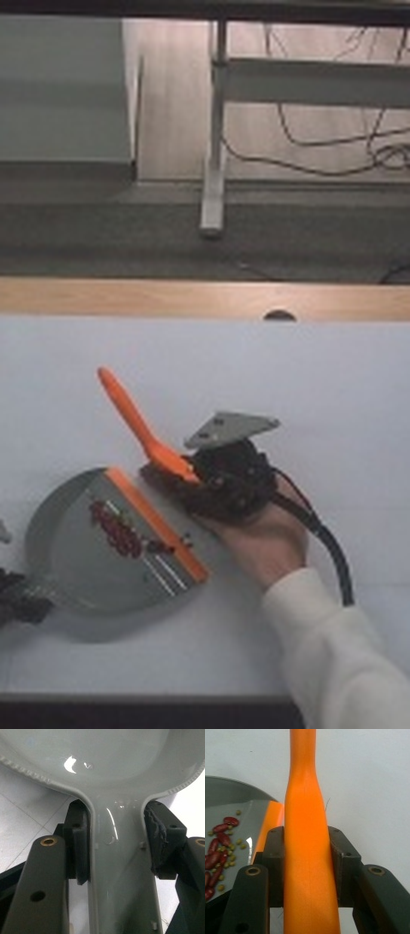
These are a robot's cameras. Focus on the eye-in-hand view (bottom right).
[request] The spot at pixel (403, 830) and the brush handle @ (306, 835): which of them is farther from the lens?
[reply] the spot at pixel (403, 830)
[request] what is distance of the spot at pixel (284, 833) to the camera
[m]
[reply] roughly 0.094 meters
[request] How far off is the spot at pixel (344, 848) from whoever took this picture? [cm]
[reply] roughly 8.3 centimeters
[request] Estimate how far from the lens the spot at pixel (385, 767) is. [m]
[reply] roughly 0.236 meters
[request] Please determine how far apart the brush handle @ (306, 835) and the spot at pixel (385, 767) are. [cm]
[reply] roughly 19.1 centimeters
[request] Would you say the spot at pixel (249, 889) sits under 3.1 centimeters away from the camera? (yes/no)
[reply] no
